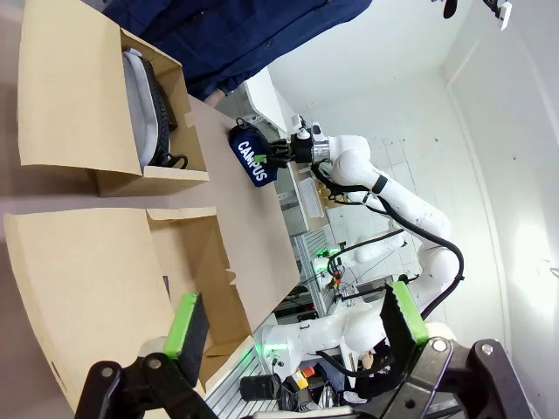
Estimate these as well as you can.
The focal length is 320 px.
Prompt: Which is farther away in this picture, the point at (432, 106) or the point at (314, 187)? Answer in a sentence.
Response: The point at (432, 106) sits farther back.

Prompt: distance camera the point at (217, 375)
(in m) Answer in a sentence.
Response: Its depth is about 0.39 m.

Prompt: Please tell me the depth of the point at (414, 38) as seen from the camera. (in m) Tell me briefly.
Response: Looks like 2.61 m.

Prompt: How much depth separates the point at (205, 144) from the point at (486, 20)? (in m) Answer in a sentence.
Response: The gap is 1.36 m.

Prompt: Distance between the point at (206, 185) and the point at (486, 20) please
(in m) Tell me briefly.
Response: Straight line: 3.08 m.

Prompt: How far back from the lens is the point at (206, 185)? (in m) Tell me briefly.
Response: Looks like 0.70 m.

